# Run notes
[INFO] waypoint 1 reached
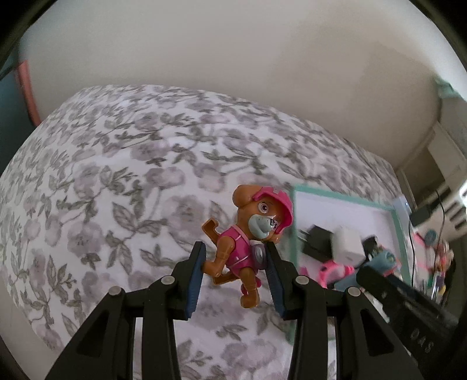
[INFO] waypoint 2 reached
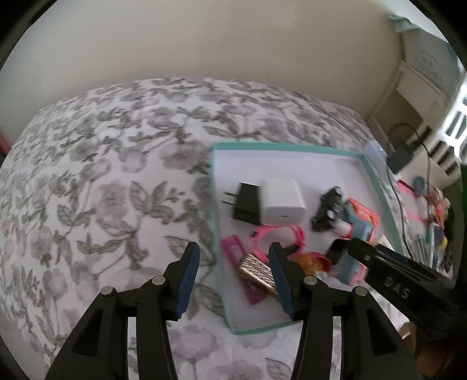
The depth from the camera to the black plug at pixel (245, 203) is 198 mm.
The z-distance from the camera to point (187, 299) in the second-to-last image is 68 mm.
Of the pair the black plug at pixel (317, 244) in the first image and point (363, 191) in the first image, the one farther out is point (363, 191) in the first image.
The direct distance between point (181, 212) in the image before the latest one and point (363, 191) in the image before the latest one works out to 385 mm.
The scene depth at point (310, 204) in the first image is 286 mm.
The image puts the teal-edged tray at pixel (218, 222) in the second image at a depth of 201 mm.
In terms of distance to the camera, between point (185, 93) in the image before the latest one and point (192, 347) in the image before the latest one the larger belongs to point (185, 93) in the image before the latest one.
